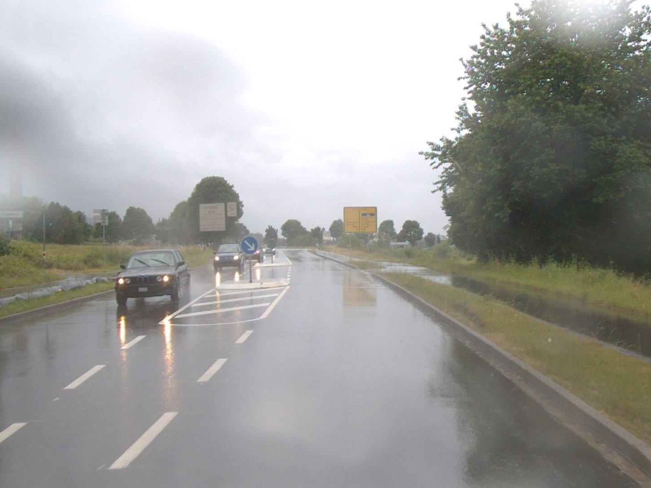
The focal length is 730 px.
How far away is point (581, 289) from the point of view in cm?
1877

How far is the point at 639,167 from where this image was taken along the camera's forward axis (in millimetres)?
28902

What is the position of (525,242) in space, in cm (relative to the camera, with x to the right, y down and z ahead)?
(1141, -8, 4090)

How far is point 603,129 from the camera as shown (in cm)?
3146

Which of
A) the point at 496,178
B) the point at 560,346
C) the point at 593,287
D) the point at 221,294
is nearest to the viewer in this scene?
the point at 560,346

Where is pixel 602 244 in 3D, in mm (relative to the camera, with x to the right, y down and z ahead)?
(13460, 29, 34630)

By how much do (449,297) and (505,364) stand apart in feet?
28.3

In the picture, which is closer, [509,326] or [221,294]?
[509,326]

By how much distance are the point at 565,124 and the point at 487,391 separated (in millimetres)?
25559

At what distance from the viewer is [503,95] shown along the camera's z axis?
116ft

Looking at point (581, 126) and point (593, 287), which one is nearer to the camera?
point (593, 287)

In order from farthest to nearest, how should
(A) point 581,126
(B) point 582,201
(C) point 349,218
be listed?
(C) point 349,218, (B) point 582,201, (A) point 581,126

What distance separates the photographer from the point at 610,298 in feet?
54.5

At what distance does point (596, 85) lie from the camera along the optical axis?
100 feet

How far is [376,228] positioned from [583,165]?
1838 inches

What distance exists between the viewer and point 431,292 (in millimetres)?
18346

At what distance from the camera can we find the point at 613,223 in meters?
33.4

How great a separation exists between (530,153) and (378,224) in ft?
155

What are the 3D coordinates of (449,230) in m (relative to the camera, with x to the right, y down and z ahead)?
(9.74, -1.00, 56.63)

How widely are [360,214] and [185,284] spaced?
58074mm

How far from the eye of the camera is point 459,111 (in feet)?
128

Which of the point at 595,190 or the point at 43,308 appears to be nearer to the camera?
the point at 43,308

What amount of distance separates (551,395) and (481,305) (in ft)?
24.6
